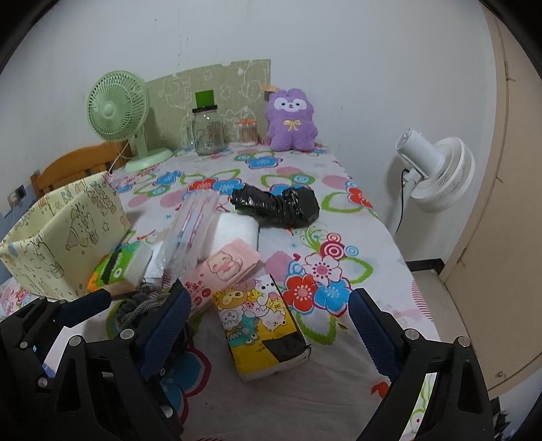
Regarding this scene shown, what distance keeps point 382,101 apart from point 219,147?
56.8 cm

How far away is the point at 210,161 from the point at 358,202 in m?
0.369

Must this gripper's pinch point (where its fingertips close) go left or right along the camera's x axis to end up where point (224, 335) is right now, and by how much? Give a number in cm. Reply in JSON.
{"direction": "left", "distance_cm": 3.6}

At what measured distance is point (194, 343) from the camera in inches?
5.53

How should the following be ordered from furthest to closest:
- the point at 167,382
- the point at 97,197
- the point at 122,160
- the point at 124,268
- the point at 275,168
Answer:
the point at 122,160 > the point at 275,168 > the point at 97,197 > the point at 124,268 > the point at 167,382

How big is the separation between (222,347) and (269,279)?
6.6 cm

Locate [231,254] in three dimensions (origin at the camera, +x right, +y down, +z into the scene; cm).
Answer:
(-3.6, 2.1, 19.4)

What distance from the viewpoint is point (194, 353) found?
0.133 metres

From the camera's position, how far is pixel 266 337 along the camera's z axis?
123 millimetres

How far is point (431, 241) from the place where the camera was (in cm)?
90.7

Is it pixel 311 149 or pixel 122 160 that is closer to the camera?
pixel 311 149

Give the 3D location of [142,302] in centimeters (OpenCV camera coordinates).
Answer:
(-9.7, 5.4, 13.3)

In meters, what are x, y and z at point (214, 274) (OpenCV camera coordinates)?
(-0.049, 0.037, 0.179)

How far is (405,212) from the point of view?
2.660ft

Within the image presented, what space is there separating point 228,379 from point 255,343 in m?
0.037

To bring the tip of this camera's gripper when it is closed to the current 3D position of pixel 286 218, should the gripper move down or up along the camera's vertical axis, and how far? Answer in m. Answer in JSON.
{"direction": "up", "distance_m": 0.053}

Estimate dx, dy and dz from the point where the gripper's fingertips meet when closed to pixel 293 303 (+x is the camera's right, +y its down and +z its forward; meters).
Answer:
(0.020, 0.023, 0.041)

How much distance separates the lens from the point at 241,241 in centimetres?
20.7

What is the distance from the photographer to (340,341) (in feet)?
0.450

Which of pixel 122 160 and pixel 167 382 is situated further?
pixel 122 160

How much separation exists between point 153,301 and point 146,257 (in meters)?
0.064

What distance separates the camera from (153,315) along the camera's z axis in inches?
3.06

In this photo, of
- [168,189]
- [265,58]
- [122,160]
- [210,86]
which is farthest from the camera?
[122,160]

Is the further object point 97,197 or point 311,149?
point 311,149

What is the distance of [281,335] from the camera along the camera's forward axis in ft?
0.408

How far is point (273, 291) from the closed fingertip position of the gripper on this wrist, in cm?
2.6

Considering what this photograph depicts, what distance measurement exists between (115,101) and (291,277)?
586mm
